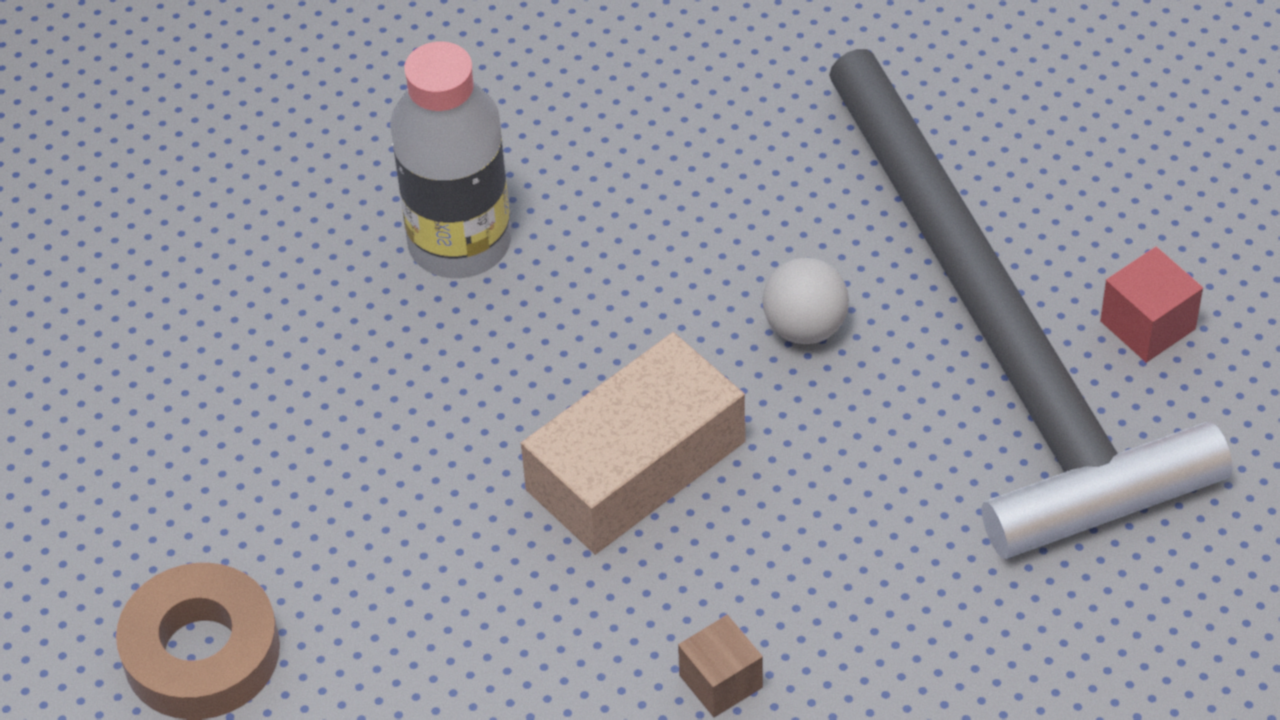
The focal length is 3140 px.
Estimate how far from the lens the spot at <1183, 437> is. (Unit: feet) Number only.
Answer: 4.6
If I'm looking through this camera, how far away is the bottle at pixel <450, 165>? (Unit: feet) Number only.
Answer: 4.7
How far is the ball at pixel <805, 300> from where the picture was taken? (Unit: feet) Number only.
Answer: 4.7
